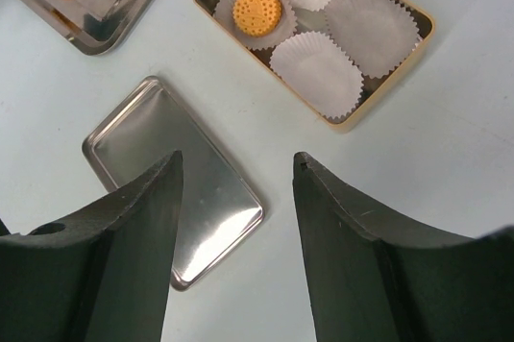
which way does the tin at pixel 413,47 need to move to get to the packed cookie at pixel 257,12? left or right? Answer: Left
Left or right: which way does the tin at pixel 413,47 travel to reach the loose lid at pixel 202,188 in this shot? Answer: Left
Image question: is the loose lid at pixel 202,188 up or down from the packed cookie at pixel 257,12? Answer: Down
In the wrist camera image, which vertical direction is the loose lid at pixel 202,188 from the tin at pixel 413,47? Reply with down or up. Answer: Down
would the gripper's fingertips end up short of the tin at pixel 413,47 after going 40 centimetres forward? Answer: No
